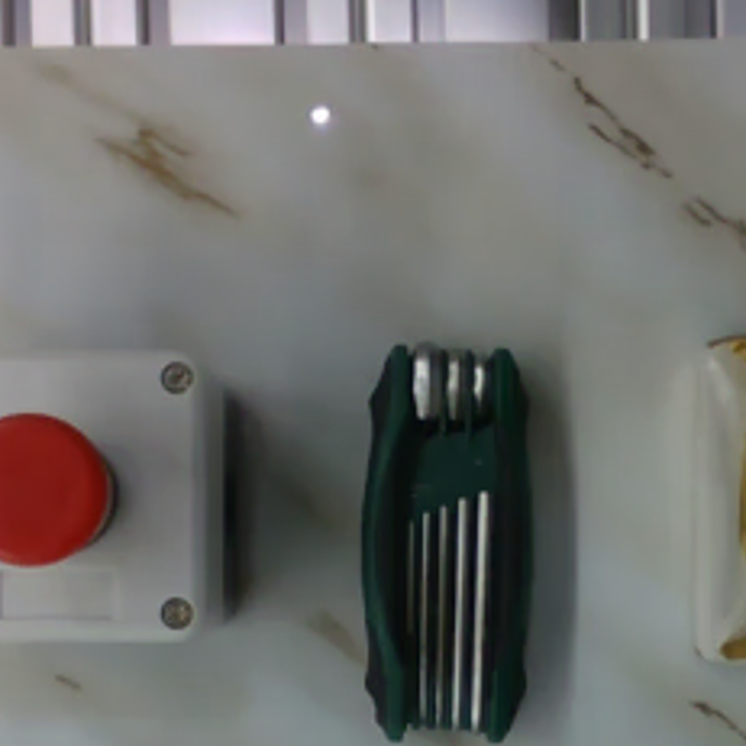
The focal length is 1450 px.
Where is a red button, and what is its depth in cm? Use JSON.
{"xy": [30, 489], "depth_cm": 32.2}
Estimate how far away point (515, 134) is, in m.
0.420
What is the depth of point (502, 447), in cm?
40.4
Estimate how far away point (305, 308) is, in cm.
41.8
